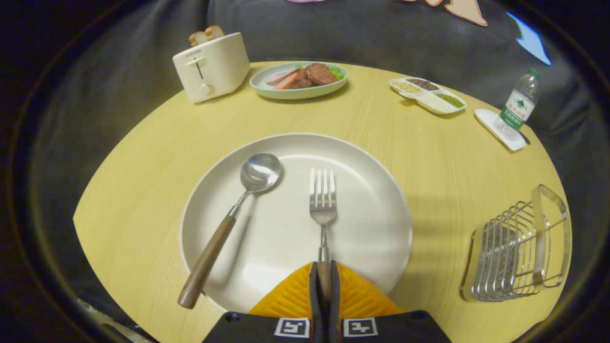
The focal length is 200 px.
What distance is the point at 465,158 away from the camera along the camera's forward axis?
23.0 centimetres

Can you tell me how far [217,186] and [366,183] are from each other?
160mm

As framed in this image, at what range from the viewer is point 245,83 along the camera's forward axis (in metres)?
0.45

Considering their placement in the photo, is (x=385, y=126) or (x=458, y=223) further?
(x=385, y=126)

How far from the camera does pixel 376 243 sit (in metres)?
0.16

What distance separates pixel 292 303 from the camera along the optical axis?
0.08 m

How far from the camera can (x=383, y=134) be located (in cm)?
27.3

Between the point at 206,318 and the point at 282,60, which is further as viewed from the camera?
the point at 282,60

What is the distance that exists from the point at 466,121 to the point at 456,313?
1.302 feet

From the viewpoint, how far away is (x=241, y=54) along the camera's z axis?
1.391 ft

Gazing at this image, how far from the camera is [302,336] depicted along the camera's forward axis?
48 millimetres

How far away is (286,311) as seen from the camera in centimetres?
7.1

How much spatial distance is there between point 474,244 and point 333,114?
11.67 inches

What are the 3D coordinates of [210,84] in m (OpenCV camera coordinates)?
(-0.213, -0.226, 0.359)

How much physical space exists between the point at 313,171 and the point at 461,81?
0.64 meters

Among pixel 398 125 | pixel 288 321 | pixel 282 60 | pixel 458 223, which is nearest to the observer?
pixel 288 321

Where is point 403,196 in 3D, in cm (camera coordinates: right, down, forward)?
(8.8, 2.5, 16.0)

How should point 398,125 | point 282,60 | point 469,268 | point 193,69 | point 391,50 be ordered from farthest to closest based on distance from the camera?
point 282,60 → point 391,50 → point 193,69 → point 398,125 → point 469,268

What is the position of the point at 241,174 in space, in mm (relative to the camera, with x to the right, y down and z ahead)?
(-71, 2, 210)

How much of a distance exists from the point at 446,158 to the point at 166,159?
1.492 feet

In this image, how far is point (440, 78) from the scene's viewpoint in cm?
46.2

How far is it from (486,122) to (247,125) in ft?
1.61

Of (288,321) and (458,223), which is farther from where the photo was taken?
(458,223)
